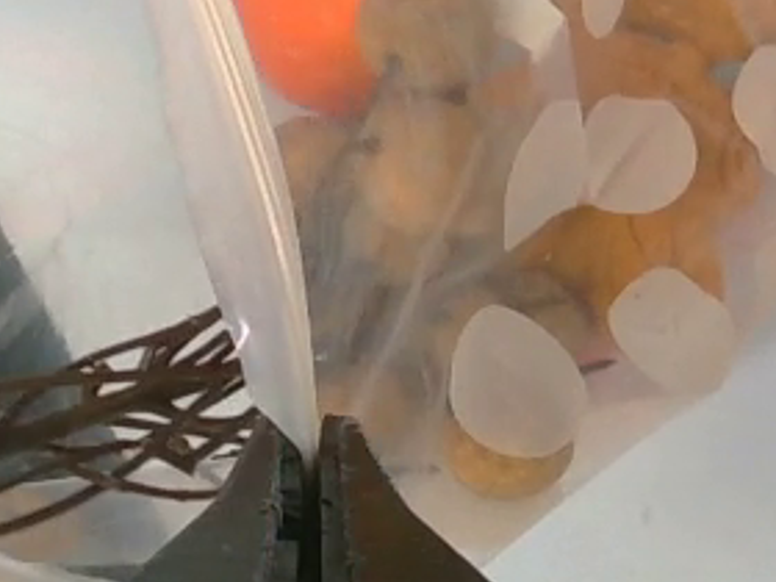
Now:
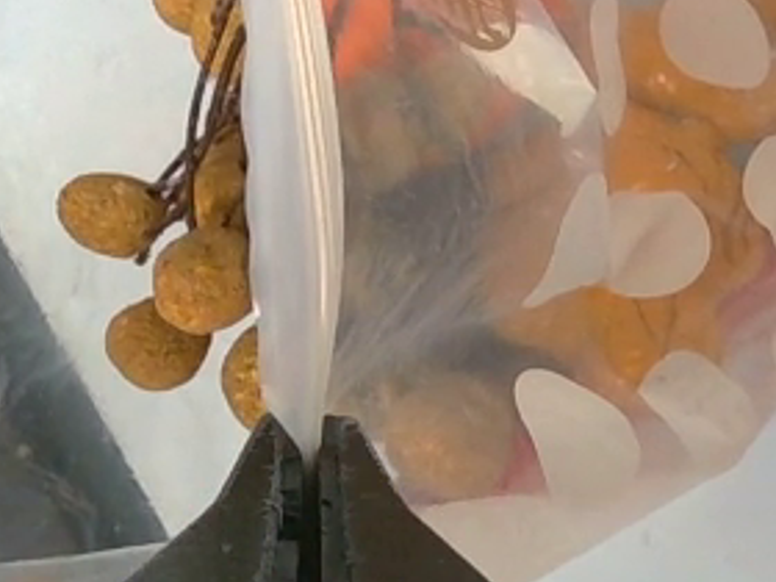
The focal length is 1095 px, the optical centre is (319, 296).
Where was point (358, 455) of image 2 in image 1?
on the gripper
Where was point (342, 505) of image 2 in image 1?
on the gripper
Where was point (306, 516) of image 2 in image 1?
on the gripper
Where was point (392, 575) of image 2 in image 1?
on the gripper
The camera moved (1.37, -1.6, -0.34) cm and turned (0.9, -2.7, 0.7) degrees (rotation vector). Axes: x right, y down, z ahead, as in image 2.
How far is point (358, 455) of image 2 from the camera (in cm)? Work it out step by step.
Match in image 1: it moves with the camera, so can't triangulate
Estimated depth ≈ 12.7 cm
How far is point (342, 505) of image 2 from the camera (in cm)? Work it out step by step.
Match in image 1: it moves with the camera, so can't triangulate
Estimated depth ≈ 10.8 cm
